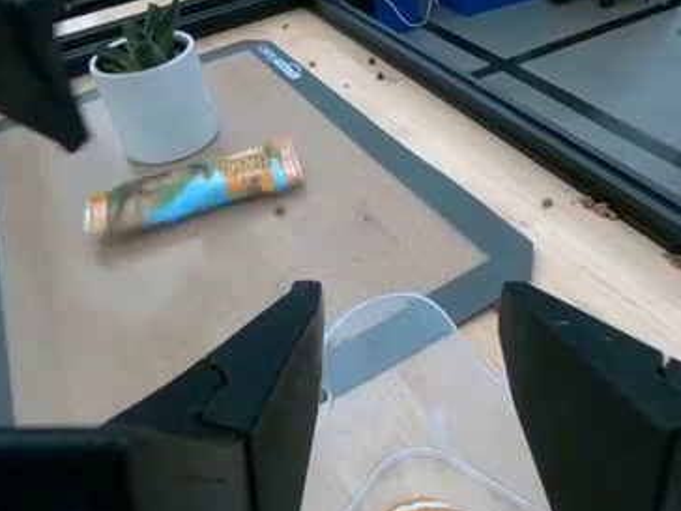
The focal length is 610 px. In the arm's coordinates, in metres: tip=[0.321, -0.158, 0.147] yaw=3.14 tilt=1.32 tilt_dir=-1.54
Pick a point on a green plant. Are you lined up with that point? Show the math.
Green plant: at (159, 94)
Where the gripper would land if lowered straight down: below the image
Offset right in the image ≈ -0.156 m
Offset up in the image ≈ 0.306 m
Image right, in the arm's axes = (cos(yaw), sin(yaw)) = (cos(3.14), sin(3.14)) = (-1.000, 0.002)
Image up, in the arm's axes = (-sin(yaw), cos(yaw)) = (-0.002, -1.000)
Move = offset right · image right + offset up · image up = -0.156 · (-1.000, 0.002) + 0.306 · (-0.002, -1.000) = (0.155, -0.306) m
Goal = tip + move = (0.321, -0.158) + (0.155, -0.306) = (0.476, -0.464) m
Length of the move = √(0.155² + (-0.306)²) = 0.343 m
Lined up (within 0.02 m)? 0.343 ≥ 0.02, so no
